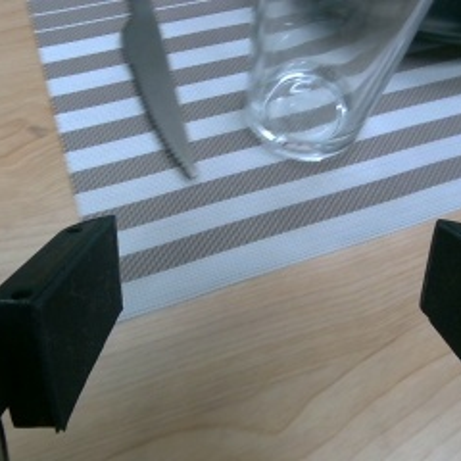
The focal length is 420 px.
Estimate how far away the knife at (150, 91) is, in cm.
20.4
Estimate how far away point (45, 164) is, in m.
0.185
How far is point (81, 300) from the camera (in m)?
0.081
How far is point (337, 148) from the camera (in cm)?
19.8
